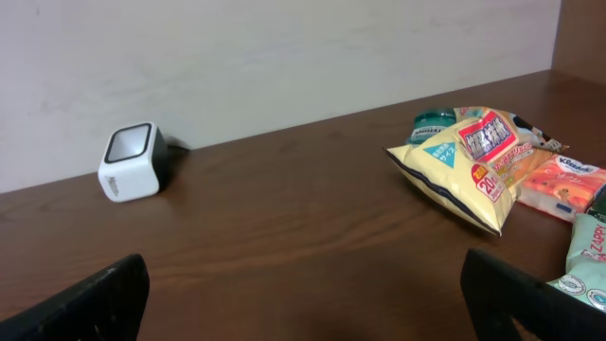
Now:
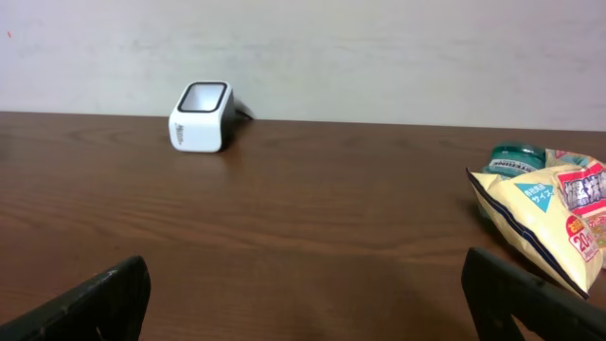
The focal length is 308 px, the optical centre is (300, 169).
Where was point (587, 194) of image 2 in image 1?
[489, 141]
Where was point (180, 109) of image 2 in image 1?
[107, 161]
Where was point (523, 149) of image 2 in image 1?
[439, 113]
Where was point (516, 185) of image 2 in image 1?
[425, 150]
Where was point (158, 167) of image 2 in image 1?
[98, 225]
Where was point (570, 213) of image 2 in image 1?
[474, 162]
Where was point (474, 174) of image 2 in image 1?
[391, 150]
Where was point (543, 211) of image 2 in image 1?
[450, 167]
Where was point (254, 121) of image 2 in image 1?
[190, 152]
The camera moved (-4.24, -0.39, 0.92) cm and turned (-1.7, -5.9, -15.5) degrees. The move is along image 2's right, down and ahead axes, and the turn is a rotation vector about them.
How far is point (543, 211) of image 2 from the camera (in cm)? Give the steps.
Match in image 1: (450, 167)
Lens distortion: small
Corrected for the turn = (450, 167) rotated by (1.7, 5.9, 15.5) degrees = (487, 204)
Parallax in x = 487 - 543 = -56 px
Pixels from centre = 487 - 300 = 187 px
Depth = (focal length * move right - pixels from centre * move ahead) / parallax = (308 * (-4.24) - 187 * 0.92) / (-56) = (-1305.92 - 172.04) / (-56) = -1477.96 / (-56) = 26.4 cm
